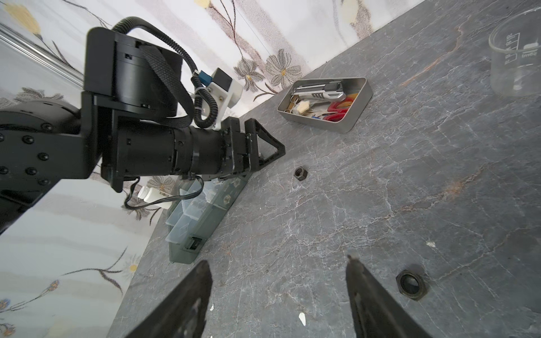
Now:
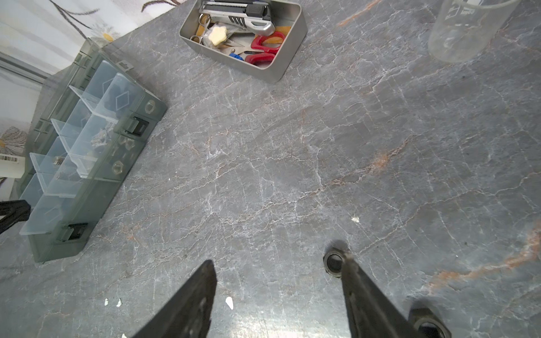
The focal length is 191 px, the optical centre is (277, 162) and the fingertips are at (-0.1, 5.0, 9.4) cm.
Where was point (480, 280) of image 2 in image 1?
out of view
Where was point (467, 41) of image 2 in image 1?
[537, 77]
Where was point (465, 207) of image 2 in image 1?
out of view
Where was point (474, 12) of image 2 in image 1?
[537, 53]
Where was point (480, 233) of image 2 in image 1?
out of view
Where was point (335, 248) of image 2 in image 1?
[410, 272]
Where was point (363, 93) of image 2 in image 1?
[428, 131]
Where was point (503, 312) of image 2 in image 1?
out of view
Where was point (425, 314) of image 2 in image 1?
out of view
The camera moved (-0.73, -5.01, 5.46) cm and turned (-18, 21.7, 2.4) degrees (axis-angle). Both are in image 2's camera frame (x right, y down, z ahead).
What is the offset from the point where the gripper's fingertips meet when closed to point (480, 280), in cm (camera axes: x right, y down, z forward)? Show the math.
Same point in image 1: out of view, so can't triangulate
Depth ≈ 14.6 cm
Right of the camera ≈ 15.5 cm
Down from the camera ≈ 8.5 cm
Offset = (right, down, depth) − fingertips = (15.5, 8.5, 14.6) − (-0.1, 5.0, 9.4) = (15.6, 3.5, 5.2) cm
Between the fingers? no
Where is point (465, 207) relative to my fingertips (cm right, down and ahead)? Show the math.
Same point in image 1: out of view, so can't triangulate
Depth ≈ 15.8 cm
Right of the camera ≈ 15.5 cm
Down from the camera ≈ 3.5 cm
Offset = (right, down, depth) − fingertips = (15.5, 3.5, 15.8) − (-0.1, 5.0, 9.4) = (15.6, -1.5, 6.4) cm
Between the fingers? no
